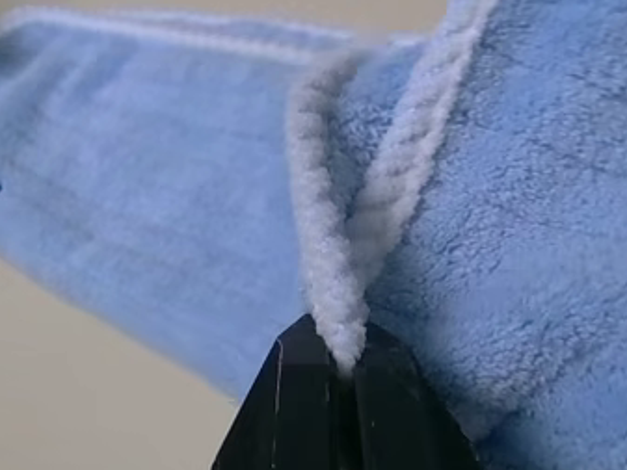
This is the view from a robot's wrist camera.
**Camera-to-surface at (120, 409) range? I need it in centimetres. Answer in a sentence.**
The photo places the surface at (120, 409) at a depth of 20.5 cm.

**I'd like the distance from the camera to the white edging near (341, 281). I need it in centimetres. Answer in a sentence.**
In this image, the depth of the white edging near (341, 281) is roughly 13.0 cm.

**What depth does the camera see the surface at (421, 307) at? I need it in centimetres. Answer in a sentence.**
The camera sees the surface at (421, 307) at a depth of 15.0 cm.

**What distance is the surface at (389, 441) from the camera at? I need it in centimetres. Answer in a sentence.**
The estimated depth of the surface at (389, 441) from the camera is 9.2 cm.

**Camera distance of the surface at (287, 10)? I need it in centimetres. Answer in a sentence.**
In camera coordinates, the surface at (287, 10) has a depth of 27.3 cm.

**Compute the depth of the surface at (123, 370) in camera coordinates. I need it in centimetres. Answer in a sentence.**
The depth of the surface at (123, 370) is 21.2 cm.

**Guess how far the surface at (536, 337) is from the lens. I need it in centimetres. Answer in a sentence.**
From the lens, the surface at (536, 337) is about 13.7 cm away.

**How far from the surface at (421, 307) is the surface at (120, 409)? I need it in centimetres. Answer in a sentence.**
The segment joining the surface at (120, 409) and the surface at (421, 307) has a length of 10.1 cm.

